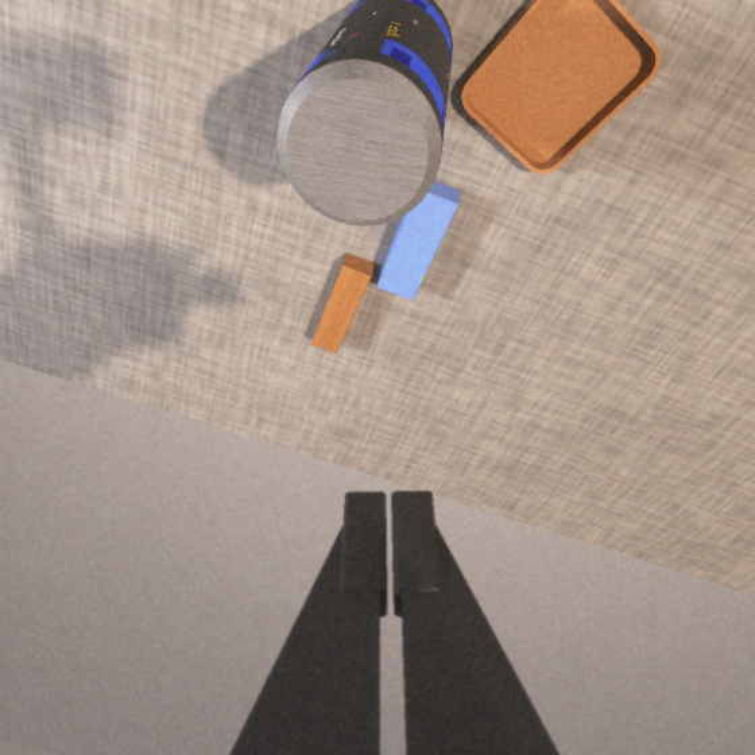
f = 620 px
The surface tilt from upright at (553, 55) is 90 deg.
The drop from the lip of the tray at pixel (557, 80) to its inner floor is 0.01 m.
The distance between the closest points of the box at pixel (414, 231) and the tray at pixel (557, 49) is 0.03 m.
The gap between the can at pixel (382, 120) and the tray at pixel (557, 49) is 0.01 m.
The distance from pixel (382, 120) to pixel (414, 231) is 0.15 m.
